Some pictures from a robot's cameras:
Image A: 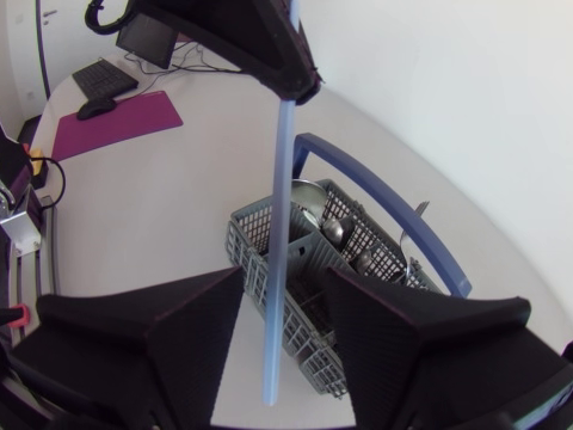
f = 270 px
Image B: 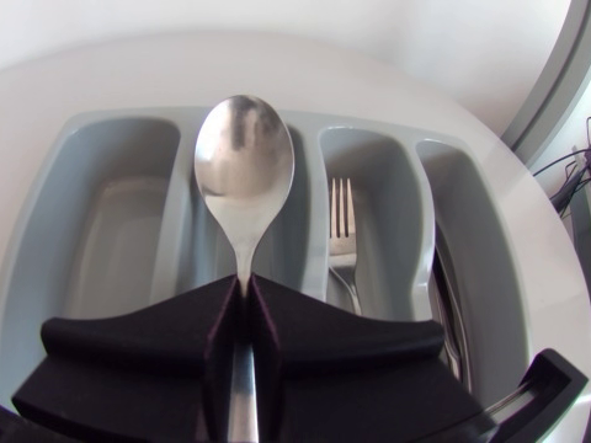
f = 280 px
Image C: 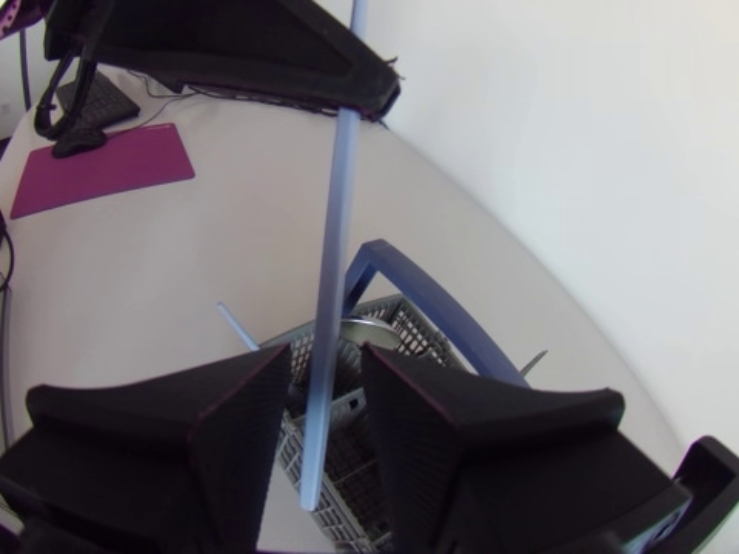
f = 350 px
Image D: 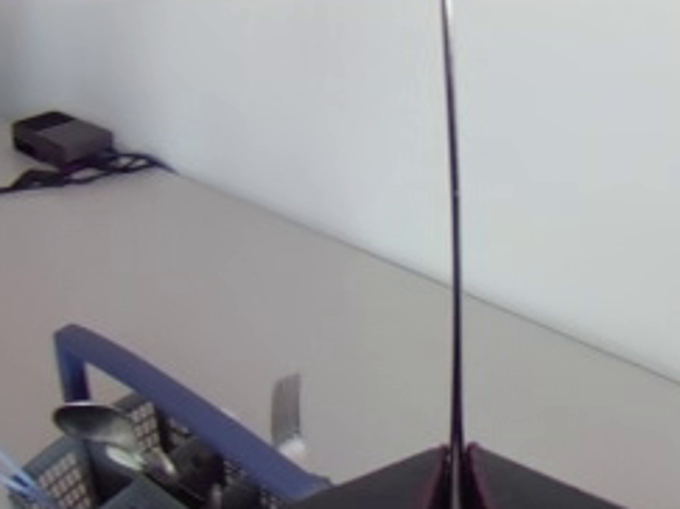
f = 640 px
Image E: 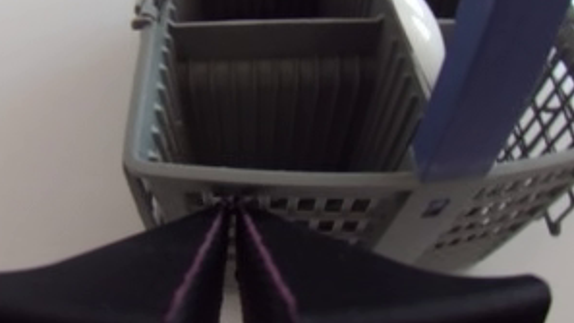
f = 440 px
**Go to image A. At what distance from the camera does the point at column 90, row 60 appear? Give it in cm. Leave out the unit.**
111.0

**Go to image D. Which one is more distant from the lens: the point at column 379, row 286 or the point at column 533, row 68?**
point at column 379, row 286

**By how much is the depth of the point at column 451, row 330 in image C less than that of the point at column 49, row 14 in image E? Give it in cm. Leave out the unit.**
11.6

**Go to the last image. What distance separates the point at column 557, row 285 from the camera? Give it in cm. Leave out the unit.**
20.2

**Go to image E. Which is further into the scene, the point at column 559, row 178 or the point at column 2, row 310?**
point at column 559, row 178

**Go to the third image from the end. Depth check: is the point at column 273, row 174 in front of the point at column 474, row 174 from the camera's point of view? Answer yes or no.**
Yes

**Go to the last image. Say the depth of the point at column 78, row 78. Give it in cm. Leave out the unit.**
25.9

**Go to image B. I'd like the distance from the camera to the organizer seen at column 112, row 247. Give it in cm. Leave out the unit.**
14.7

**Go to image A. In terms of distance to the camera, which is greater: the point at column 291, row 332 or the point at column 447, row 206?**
point at column 447, row 206

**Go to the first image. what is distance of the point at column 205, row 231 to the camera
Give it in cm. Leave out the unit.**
41.2

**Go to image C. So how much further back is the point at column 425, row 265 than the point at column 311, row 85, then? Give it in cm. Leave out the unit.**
47.8

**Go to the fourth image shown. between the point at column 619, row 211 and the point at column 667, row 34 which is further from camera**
point at column 619, row 211

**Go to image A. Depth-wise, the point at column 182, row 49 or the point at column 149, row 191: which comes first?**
point at column 149, row 191

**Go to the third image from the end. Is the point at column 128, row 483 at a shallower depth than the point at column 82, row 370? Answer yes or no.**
Yes

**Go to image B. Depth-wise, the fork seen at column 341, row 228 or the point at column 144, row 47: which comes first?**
fork seen at column 341, row 228

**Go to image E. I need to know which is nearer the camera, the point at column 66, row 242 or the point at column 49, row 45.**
point at column 66, row 242

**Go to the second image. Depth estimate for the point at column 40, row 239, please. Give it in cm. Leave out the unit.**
9.8

